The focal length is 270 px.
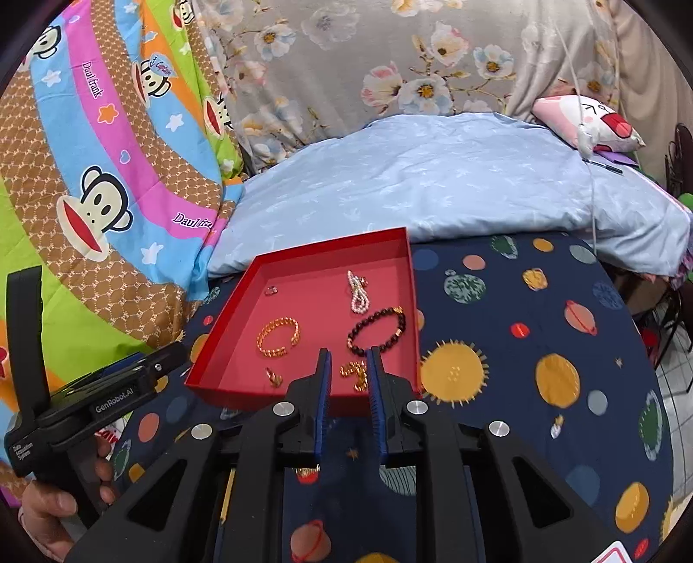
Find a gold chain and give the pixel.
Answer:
(355, 371)

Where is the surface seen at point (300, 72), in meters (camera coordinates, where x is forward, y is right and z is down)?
(0.797, -0.190, -0.877)

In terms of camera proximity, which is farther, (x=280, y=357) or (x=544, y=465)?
(x=280, y=357)

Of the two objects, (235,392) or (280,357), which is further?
(280,357)

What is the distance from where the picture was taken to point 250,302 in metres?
0.39

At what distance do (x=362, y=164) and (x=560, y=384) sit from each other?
71.4cm

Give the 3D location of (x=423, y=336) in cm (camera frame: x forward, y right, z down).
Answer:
(27.5, 8.0, 4.7)

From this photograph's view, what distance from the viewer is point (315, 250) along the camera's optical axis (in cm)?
40.1

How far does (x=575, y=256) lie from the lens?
0.951ft

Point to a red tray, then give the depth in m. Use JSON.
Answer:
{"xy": [302, 252], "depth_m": 0.405}

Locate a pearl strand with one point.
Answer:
(357,292)

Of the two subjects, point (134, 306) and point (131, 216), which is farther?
point (131, 216)

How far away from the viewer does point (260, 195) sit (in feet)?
2.41

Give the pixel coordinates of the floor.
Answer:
(675, 389)

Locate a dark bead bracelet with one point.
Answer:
[377,331]

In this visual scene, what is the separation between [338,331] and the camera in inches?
12.38

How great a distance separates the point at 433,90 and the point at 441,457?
1.18 metres

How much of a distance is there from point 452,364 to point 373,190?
0.40 meters

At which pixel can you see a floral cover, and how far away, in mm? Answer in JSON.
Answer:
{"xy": [390, 64], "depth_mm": 746}

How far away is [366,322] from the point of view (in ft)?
1.01

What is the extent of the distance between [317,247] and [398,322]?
6.87 inches

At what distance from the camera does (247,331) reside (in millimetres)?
358

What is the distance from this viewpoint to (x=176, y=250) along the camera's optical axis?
0.49 metres
